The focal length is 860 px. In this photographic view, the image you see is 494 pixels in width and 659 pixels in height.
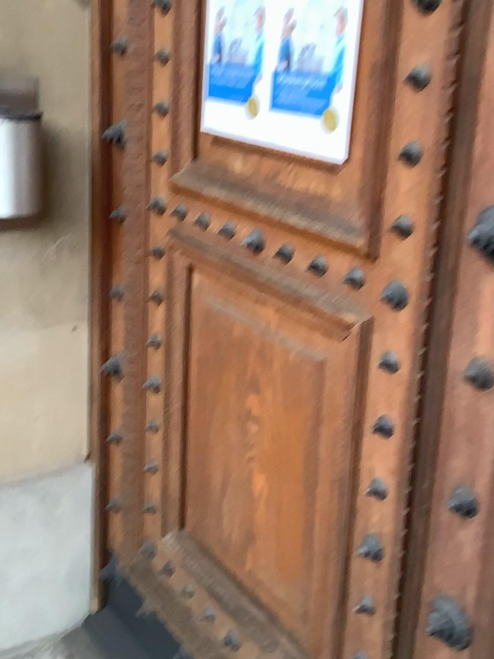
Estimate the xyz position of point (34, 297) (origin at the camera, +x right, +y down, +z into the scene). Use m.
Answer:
(-0.51, -0.08, 2.02)

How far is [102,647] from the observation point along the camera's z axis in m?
2.25

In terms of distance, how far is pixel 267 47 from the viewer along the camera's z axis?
56.6 inches

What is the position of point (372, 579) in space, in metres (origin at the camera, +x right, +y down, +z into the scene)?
(0.20, 0.39, 1.40)

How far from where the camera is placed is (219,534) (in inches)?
72.4

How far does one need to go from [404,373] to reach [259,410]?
0.44 m

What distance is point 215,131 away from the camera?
1606 millimetres

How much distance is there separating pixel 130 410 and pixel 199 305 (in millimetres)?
403

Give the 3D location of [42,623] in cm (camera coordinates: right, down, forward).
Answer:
(-54, 77, 229)

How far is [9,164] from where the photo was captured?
172cm

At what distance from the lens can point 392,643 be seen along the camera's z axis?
1371 mm

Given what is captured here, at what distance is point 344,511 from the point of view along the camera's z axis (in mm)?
1439

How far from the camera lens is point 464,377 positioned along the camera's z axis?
1.17m

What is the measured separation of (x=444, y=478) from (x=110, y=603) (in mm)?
1336

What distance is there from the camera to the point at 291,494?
1.60 meters

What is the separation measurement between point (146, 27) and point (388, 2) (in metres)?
0.70

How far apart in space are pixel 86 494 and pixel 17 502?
0.19 m

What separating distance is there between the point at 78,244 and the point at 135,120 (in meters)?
0.38
